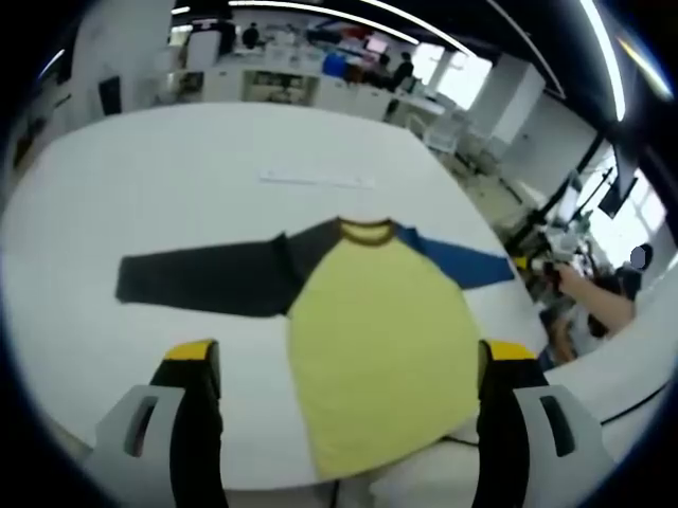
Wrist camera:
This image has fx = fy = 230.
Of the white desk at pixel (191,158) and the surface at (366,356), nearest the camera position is the surface at (366,356).
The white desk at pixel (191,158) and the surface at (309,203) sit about 356 mm from each other.
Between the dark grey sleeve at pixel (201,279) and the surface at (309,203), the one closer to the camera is the dark grey sleeve at pixel (201,279).
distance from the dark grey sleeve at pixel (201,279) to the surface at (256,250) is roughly 106 mm
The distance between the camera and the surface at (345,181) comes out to 561 mm.
